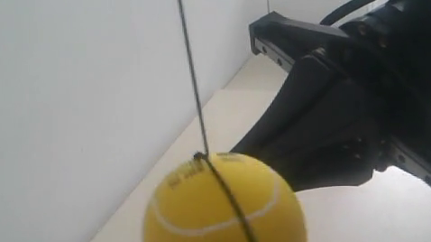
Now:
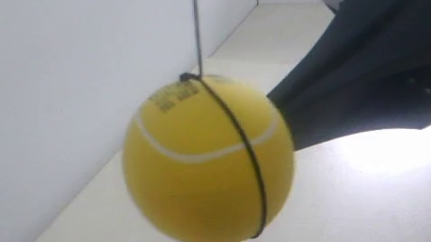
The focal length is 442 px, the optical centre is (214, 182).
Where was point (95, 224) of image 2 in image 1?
out of view
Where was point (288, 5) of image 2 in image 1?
hidden
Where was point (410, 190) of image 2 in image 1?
[411, 206]
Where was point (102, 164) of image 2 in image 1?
[125, 195]
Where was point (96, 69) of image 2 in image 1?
[117, 110]
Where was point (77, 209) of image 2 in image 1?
[104, 238]
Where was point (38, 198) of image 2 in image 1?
[69, 229]
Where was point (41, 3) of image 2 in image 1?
[67, 59]
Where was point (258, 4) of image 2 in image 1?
hidden
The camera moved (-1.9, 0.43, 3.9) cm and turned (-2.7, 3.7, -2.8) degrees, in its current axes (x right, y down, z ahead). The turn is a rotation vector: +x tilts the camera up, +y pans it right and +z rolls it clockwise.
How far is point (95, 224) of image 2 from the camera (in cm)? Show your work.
In image 1: out of view, so can't triangulate
Depth ~ 43.9 cm
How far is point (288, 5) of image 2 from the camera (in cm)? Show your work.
In image 1: hidden, so can't triangulate
Depth ~ 102.3 cm
